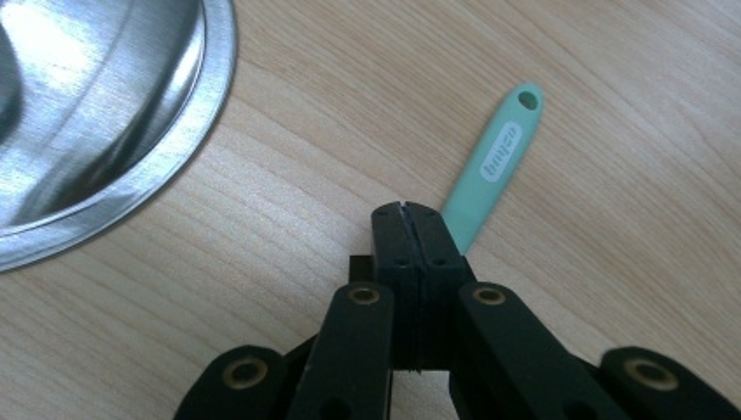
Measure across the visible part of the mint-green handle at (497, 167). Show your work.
Actual span ≈ 1.4 cm
Opposite edges: (472, 154), (511, 175)
Apparent span = √((511 - 472)² + (175 - 154)²) = 44 px
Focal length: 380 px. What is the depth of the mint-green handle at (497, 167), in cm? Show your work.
Depth = focal length × actual span / apparent span = 380 × 1.4 / 44 = 12.1 cm
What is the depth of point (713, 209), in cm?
14.0
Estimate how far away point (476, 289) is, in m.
0.071
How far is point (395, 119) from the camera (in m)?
0.129
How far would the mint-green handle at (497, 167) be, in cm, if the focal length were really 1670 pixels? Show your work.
Depth = focal length × actual span / apparent span = 1670 × 1.4 / 44 = 53.1 cm
